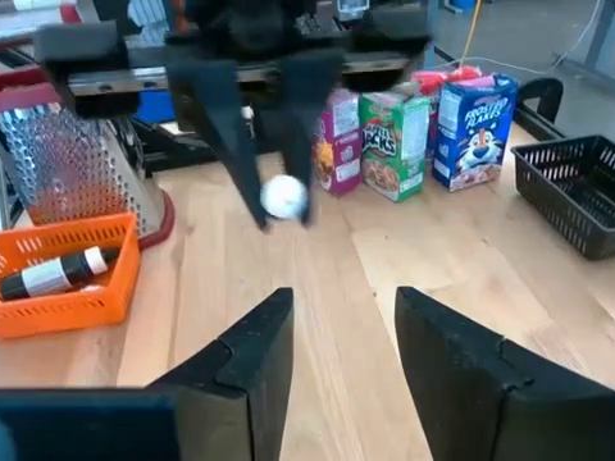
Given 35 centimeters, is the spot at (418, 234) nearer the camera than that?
No.
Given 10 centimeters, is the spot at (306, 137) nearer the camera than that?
No.
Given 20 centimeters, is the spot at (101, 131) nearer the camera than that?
No.
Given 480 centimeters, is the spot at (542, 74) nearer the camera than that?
Yes.
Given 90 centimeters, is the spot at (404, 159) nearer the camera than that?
Yes.
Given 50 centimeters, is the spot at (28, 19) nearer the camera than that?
Yes.
